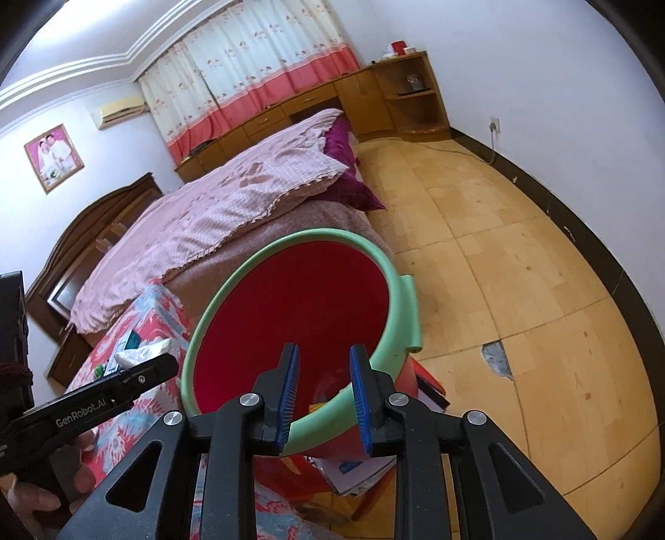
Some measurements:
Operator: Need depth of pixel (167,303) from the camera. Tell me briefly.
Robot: 41.0 cm or so.
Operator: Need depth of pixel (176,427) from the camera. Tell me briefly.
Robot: 6.2 cm or so.
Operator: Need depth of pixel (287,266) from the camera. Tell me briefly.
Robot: 32.3 cm or so.
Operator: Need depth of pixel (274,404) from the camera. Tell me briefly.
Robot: 7.8 cm or so.
